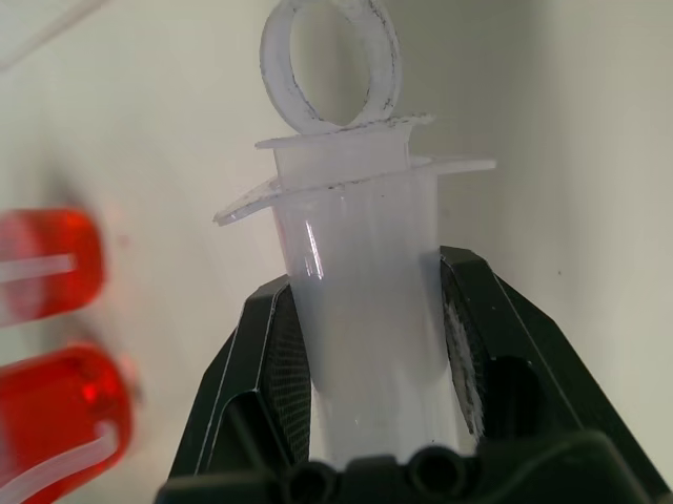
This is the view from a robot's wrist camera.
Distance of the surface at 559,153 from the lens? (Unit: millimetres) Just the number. 120
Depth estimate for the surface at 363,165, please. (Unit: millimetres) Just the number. 78
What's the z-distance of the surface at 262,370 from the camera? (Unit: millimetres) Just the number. 65
